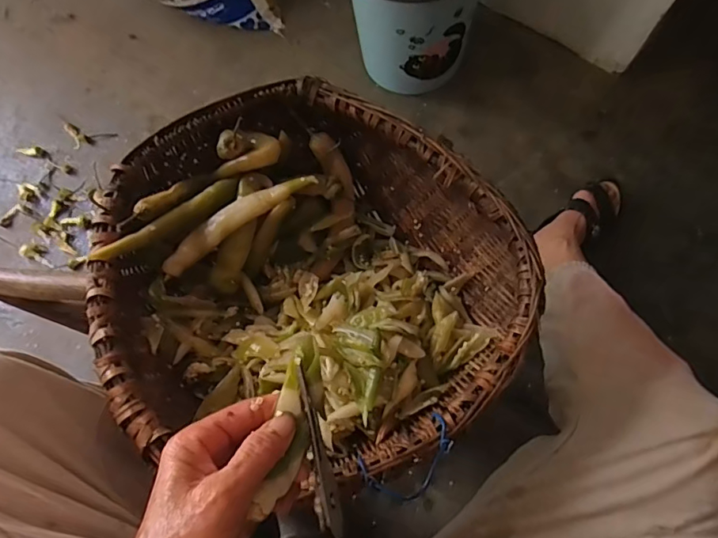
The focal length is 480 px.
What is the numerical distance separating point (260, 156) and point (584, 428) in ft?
1.316

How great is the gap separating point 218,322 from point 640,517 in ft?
1.307

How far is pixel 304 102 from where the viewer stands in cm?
47.3

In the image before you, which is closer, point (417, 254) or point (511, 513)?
point (511, 513)

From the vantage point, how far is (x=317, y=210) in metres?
0.517

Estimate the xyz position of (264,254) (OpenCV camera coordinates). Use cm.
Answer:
(-9.5, -1.5, 48.4)

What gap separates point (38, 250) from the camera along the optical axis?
0.903m

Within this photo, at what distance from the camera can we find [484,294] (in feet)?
1.547

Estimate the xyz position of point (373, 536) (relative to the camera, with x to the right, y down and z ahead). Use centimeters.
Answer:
(2.2, 41.0, 74.1)

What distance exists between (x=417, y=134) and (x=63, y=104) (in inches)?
35.19

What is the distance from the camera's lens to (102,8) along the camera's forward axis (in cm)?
106.6

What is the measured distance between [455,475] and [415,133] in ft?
1.849

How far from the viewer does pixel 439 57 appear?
2.822 ft

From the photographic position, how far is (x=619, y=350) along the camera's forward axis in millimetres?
529

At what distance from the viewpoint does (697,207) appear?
833 mm

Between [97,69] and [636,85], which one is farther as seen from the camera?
[97,69]

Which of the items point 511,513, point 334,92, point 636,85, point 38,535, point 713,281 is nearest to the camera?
point 38,535

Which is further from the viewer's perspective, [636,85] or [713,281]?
[636,85]

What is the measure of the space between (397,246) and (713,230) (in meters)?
0.645

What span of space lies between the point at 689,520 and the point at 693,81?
82.1 centimetres

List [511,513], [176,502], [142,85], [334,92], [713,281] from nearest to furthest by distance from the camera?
[176,502]
[511,513]
[334,92]
[713,281]
[142,85]

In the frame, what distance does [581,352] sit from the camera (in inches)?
21.77

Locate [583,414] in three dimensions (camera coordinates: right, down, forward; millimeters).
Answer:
(221, 143, 477)
